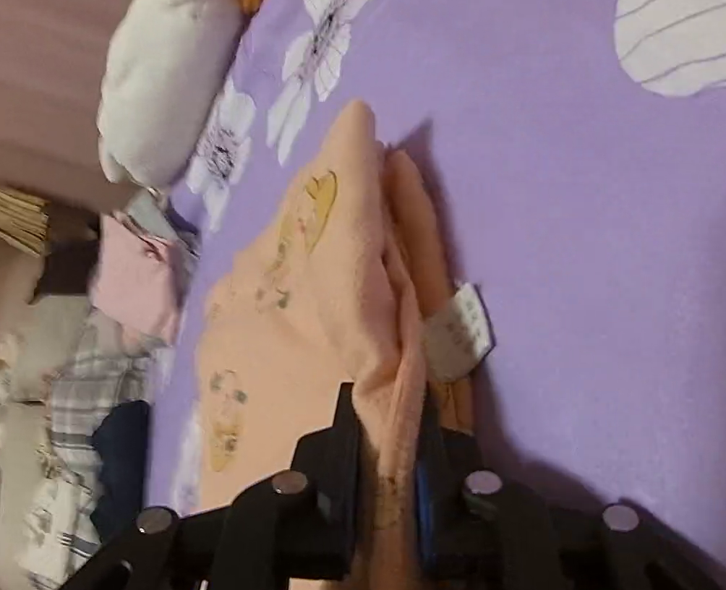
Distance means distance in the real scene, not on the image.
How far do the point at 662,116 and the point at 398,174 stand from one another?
3.79 inches

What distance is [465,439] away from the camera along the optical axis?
0.094m

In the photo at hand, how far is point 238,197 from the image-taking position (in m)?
0.494

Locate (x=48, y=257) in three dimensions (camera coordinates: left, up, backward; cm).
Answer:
(134.0, 15.2, -154.1)

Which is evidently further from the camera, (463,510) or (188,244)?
(188,244)

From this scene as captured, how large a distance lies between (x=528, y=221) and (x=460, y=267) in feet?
0.089

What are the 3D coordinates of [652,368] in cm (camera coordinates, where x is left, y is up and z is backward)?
(-5.5, -1.4, -7.1)

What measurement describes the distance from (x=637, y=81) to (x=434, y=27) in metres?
0.132

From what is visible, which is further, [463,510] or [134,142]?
[134,142]

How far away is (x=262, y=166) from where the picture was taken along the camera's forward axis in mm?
420

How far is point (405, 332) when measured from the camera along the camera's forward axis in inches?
4.55

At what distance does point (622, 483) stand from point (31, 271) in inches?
84.14

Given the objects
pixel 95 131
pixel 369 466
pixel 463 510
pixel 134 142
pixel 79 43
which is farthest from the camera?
pixel 95 131

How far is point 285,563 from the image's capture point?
0.225 ft

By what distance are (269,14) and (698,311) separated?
0.558 metres

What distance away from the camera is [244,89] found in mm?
533

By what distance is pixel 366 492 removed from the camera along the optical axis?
0.092m

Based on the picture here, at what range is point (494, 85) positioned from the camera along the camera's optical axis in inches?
5.32

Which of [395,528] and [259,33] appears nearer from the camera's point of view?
[395,528]

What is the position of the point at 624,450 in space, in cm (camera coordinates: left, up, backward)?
(-5.0, -3.1, -7.2)

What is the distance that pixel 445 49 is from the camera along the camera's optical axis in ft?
0.559

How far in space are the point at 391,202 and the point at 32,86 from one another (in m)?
1.732

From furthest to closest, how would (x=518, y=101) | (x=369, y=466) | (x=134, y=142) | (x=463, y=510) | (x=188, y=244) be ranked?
1. (x=188, y=244)
2. (x=134, y=142)
3. (x=518, y=101)
4. (x=369, y=466)
5. (x=463, y=510)
